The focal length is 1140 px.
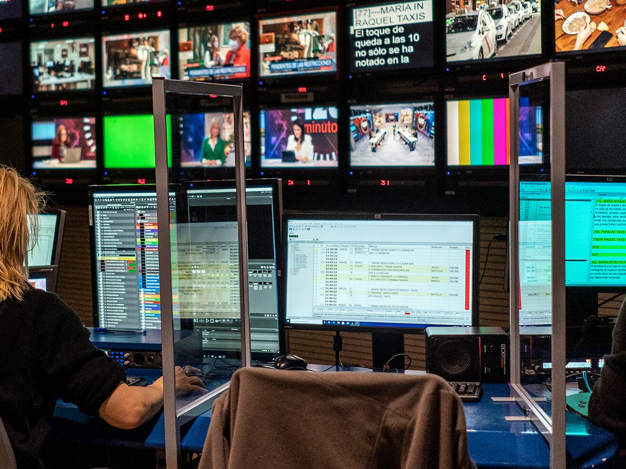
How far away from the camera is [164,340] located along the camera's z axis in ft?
8.53

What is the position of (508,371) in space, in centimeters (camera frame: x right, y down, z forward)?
(51, 36, 315)

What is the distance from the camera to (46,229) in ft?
13.3

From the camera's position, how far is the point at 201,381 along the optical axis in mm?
2799

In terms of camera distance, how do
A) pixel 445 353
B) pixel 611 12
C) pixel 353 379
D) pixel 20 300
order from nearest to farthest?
pixel 353 379, pixel 20 300, pixel 445 353, pixel 611 12

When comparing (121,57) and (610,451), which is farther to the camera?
(121,57)

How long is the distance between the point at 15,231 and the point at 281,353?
36.9 inches

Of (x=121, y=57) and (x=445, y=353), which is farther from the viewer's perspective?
(x=121, y=57)

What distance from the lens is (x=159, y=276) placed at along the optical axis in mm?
2595

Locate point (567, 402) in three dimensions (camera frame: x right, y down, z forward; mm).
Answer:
(651, 436, 3106)

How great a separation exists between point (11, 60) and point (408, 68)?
105 inches

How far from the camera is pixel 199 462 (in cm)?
236

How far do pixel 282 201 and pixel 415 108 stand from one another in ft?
6.08

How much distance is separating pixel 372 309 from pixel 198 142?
9.23 feet

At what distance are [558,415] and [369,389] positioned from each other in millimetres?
582

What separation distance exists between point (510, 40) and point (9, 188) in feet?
9.45

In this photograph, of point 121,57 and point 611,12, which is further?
point 121,57

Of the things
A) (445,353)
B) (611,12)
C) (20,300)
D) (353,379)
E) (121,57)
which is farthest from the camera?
(121,57)

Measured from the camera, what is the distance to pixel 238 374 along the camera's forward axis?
6.64 ft

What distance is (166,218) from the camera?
2575mm

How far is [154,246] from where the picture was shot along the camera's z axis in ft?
11.2

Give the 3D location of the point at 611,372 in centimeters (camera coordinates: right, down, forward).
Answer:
(62, 29, 252)

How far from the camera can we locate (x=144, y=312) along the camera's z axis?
11.7 feet
